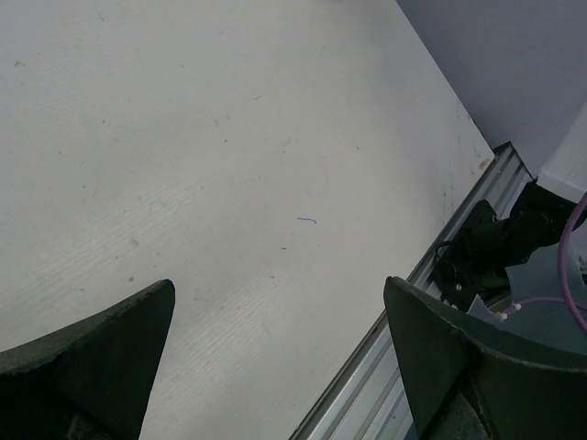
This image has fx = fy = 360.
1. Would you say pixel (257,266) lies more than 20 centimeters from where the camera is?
yes
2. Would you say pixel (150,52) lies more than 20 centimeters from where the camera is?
yes
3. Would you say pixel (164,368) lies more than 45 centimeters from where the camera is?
no
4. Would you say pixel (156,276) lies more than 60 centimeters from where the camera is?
no
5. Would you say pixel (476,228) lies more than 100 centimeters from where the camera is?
no
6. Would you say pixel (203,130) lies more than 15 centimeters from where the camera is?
yes
